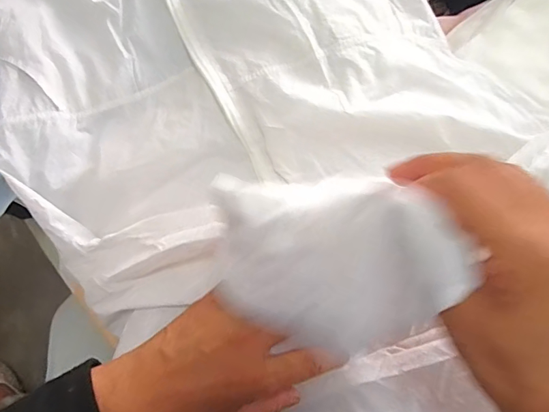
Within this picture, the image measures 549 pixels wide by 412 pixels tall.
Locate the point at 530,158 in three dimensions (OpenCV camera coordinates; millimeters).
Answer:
(186, -35, 331)

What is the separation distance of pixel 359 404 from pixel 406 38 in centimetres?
28.8

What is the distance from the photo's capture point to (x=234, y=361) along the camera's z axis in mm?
245

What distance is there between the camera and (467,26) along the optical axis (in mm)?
507

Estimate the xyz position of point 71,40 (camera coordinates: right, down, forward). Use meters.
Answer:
(-0.185, -0.151, 0.396)

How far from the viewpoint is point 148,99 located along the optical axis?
0.371 m

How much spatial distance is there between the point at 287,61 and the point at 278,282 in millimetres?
201

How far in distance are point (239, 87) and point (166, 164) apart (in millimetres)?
83

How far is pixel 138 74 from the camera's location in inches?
14.93

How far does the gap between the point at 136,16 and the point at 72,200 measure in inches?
7.15

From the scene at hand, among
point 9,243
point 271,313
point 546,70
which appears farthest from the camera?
point 9,243

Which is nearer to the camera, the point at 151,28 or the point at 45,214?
the point at 45,214

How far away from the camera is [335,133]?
32.6cm

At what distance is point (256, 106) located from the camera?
34.0cm

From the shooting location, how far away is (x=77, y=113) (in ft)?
1.210

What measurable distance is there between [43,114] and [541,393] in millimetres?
375

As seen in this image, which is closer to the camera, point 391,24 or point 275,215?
point 275,215

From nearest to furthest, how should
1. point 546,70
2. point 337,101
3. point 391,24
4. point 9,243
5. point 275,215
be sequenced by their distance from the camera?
point 275,215 < point 337,101 < point 391,24 < point 546,70 < point 9,243

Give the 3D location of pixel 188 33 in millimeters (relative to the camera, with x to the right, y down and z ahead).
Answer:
(-74, -149, 378)

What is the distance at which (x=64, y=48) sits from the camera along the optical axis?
1.284 feet

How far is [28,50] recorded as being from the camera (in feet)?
1.242

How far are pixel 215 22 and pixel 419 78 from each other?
0.570ft

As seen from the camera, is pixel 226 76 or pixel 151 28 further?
pixel 151 28
